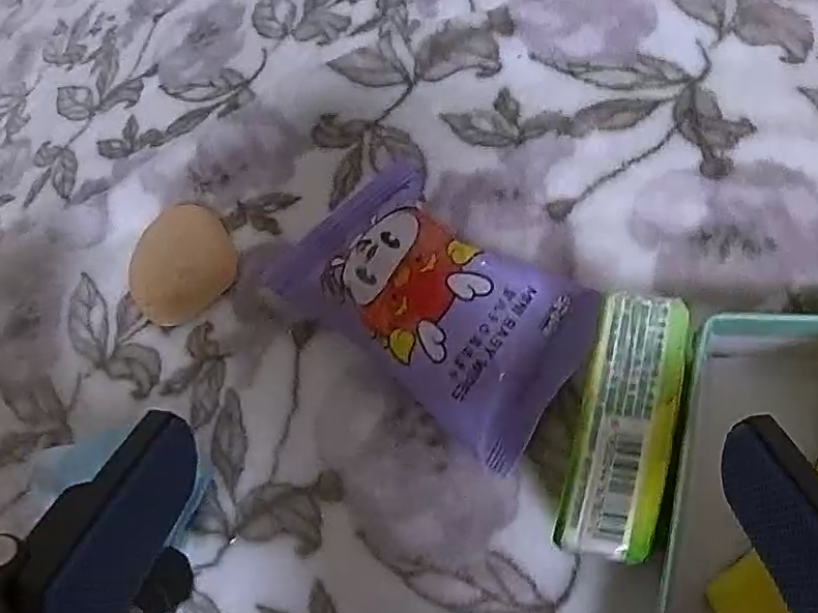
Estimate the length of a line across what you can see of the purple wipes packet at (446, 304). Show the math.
Physical size ≈ 9.3 cm
Edge pixels: (331, 212), (556, 392)
Size in the image = sqrt((556 - 331)^2 + (392 - 212)^2) = 288 px
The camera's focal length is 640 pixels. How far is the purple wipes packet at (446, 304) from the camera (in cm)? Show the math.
Distance from the camera = focal length * physical size / size in the image = 640 * 9.3 / 288 = 20.7 cm
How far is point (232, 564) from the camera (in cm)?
18.9
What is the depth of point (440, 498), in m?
0.185
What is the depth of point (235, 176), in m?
0.272
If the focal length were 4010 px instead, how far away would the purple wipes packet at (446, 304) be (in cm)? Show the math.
Distance from the camera = focal length * physical size / size in the image = 4010 * 9.3 / 288 = 129.5 cm
